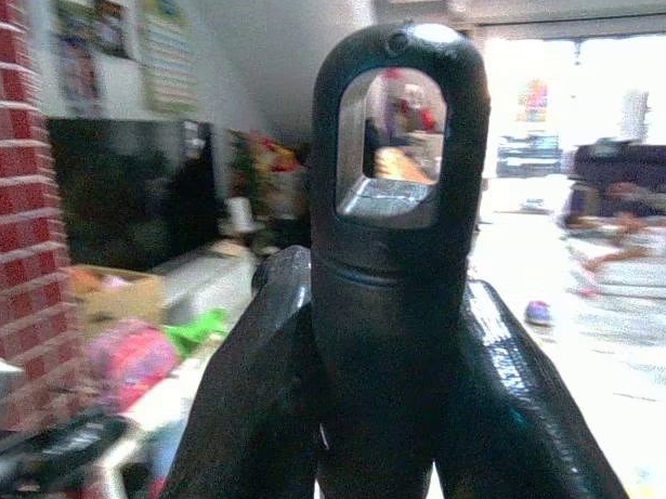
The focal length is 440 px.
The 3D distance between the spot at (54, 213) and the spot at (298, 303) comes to 0.759 m.
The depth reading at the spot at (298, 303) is 0.072 m.
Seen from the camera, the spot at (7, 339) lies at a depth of 0.614 m.
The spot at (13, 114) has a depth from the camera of 0.628 m.
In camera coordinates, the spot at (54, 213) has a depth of 0.693 m.
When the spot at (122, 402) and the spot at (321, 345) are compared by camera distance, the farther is the spot at (122, 402).
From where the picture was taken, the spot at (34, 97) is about 0.657 m away.
